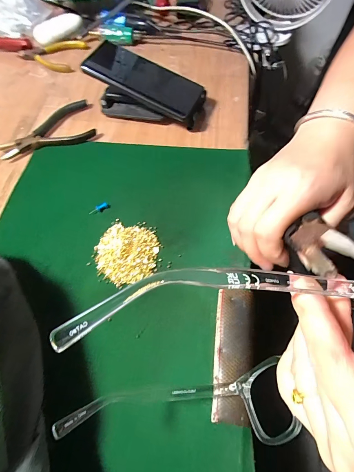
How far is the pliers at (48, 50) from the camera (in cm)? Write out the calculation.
Opposite edges: (20, 57), (87, 43)
Actual span parallel to the image plane ≈ 13.0 cm
Span in pixels = √((87 − 20)² + (57 − 43)²) = 68 px
Focal length ≈ 270 px
Depth = focal length × actual span ÷ span in pixels = 270 × 13.0 ÷ 68 = 51.6 cm
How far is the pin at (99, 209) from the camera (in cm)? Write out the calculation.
Opposite edges: (88, 214), (109, 205)
Actual span parallel to the image plane ≈ 2.9 cm
Span in pixels = √((109 − 88)² + (214 − 205)²) = 23 px
Depth = focal length × actual span ÷ span in pixels = 270 × 2.9 ÷ 23 = 34.0 cm
